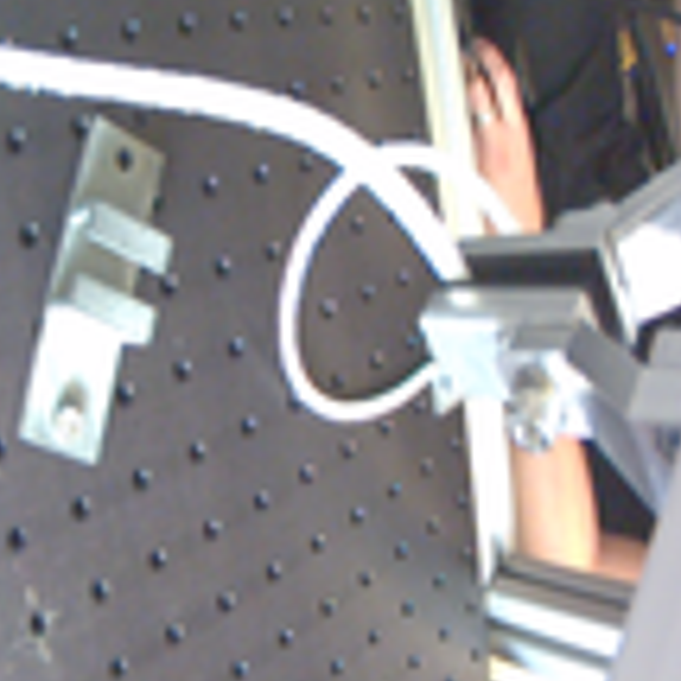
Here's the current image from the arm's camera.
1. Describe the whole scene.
A dark board covered in a grid of holes has a metal bracket with two raised tabs on its left side. White cables run across the board towards metal gripper parts on the right. Part of a person's arm and hand can be seen beyond the board's edge.
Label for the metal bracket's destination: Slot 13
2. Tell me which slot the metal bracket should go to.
The metal bracket should go to slot 13.
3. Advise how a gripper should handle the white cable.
Grip it gently and move it slowly, without kinking it or pulling hard on its ends.
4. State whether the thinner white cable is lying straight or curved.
The thinner white cable is curved into a loop.
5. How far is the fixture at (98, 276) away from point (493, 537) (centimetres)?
Around 27.3 cm.
